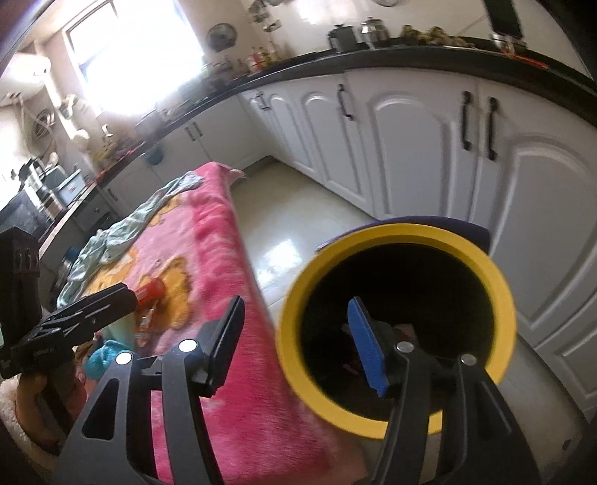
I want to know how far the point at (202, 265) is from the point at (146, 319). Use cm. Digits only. 12.1
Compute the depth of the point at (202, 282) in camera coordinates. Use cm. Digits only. 29.2
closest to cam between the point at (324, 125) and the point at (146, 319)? point at (146, 319)
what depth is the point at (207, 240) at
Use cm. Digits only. 36.1
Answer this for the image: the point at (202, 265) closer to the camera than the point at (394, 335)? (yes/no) no
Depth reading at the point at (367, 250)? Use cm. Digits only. 31.3
